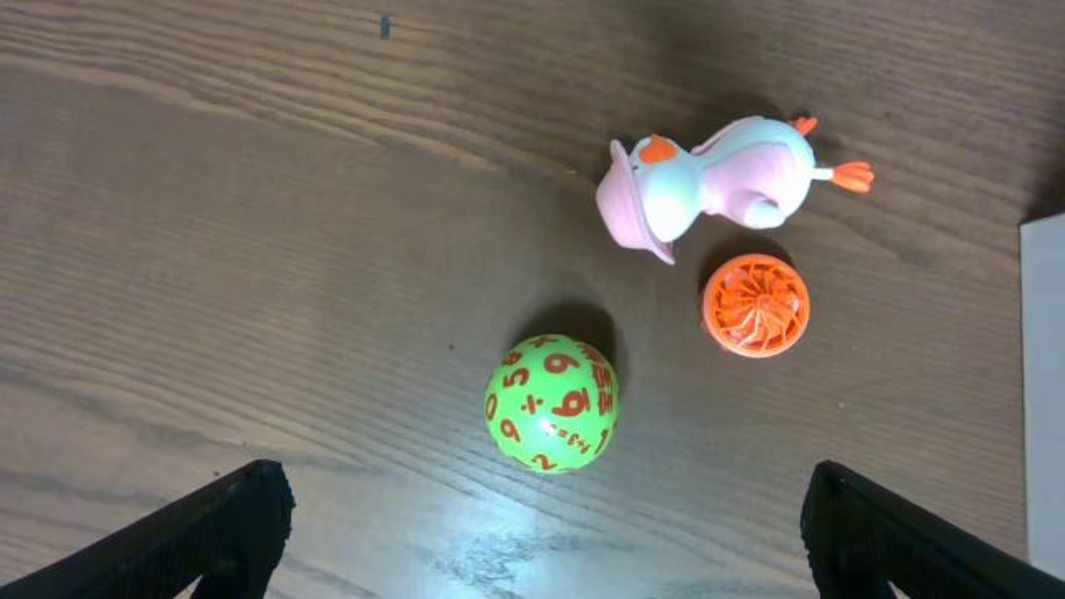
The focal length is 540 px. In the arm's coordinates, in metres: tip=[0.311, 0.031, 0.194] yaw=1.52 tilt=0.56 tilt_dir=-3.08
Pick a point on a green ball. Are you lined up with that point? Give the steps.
Green ball: at (553, 401)
Spot straight below the gripper: (555, 409)
Error right in the picture ~ -0.001 m
Error up in the picture ~ 0.003 m
Picture right, in the arm's axes = (cos(yaw), sin(yaw)) = (cos(1.52), sin(1.52)) = (0.051, 0.999)
Picture up, in the arm's axes = (-sin(yaw), cos(yaw)) = (-0.999, 0.051)
Move = error right * picture right + error up * picture up = -0.001 * (0.051, 0.999) + 0.003 * (-0.999, 0.051) = (-0.003, -0.001) m
Target = tip + move = (0.311, 0.031) + (-0.003, -0.001) = (0.308, 0.030) m
Distance to move = sqrt((-0.003)**2 + (-0.001)**2) = 0.003 m
Lined up (within 0.02 m)? 0.003 < 0.02, so yes
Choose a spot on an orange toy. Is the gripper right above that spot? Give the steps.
Orange toy: at (756, 297)
Spot straight below the gripper: (555, 409)
Error right in the picture ~ 0.099 m
Error up in the picture ~ 0.053 m
Picture right, in the arm's axes = (cos(yaw), sin(yaw)) = (cos(1.52), sin(1.52)) = (0.051, 0.999)
Picture up, in the arm's axes = (-sin(yaw), cos(yaw)) = (-0.999, 0.051)
Move = error right * picture right + error up * picture up = 0.099 * (0.051, 0.999) + 0.053 * (-0.999, 0.051) = (-0.048, 0.102) m
Target = tip + move = (0.311, 0.031) + (-0.048, 0.102) = (0.263, 0.133) m
Distance to move = sqrt((-0.048)**2 + 0.102**2) = 0.113 m
Lined up (within 0.02 m)? 0.113 >= 0.02, so no
